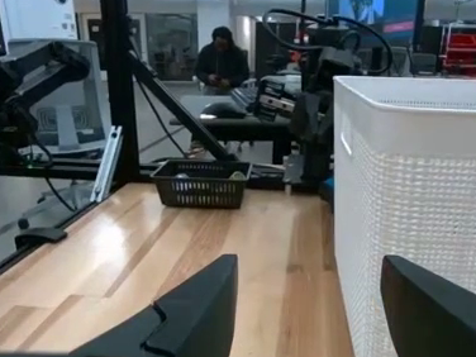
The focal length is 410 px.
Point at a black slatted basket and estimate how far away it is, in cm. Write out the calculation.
Position in the image: (196, 185)
Endpoints: (154, 182), (244, 185)
Apparent size = √((244 − 154)² + (185 − 182)²) = 90 px
True size ≈ 14.3 cm
Depth = focal length × true size ÷ apparent size = 410 × 14.3 ÷ 90 = 65.1 cm
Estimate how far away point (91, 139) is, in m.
2.840
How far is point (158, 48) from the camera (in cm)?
423.8
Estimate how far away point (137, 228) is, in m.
0.593
